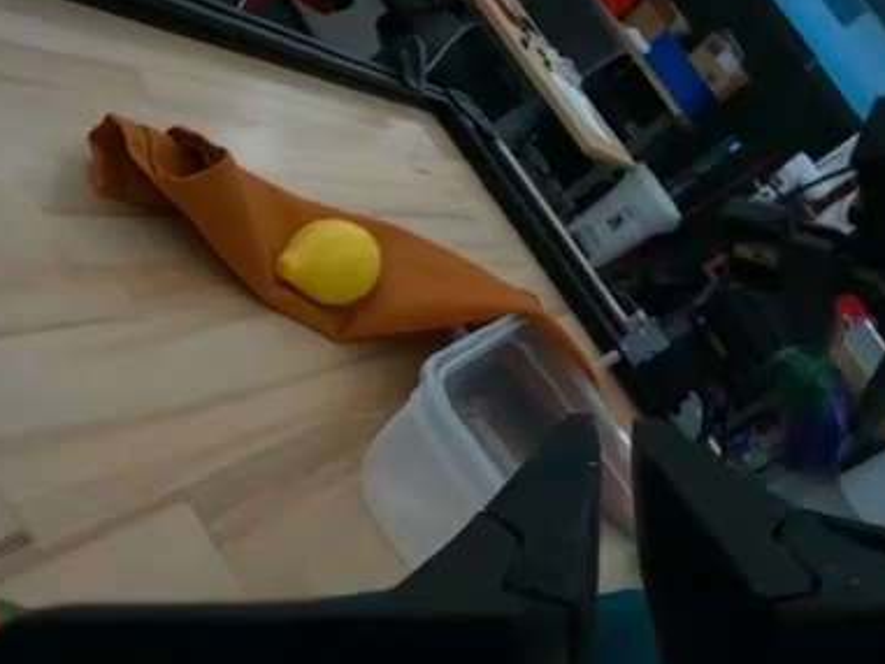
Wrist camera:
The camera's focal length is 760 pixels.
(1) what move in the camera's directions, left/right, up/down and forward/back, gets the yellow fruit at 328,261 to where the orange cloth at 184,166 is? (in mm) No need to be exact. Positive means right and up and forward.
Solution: -47, +36, -50
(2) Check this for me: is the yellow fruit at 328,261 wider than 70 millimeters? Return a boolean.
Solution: False
